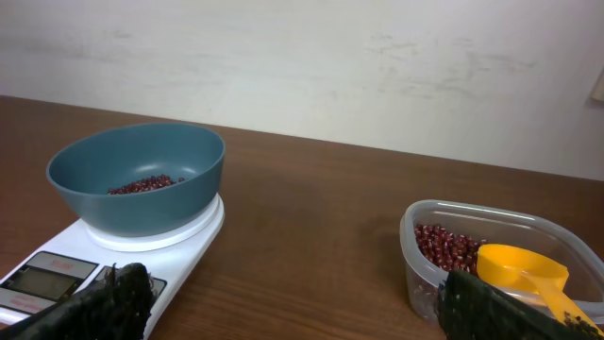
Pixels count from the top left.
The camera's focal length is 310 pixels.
What forward distance along the approach axis separates the fingertips from the bowl near x=133, y=152? No need to be exact.
Answer: 0.29 m
Q: how far are the fingertips from the scale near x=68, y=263? No need to be exact.
Answer: 0.30 m
Is the yellow scoop leftward or rightward of the gripper?
Answer: Right
The yellow scoop — depth? No need to be exact.
Answer: 0.25 m
L/R offset to the bowl near x=133, y=152 from the tips? No need to be exact.
Answer: 0.21 m left
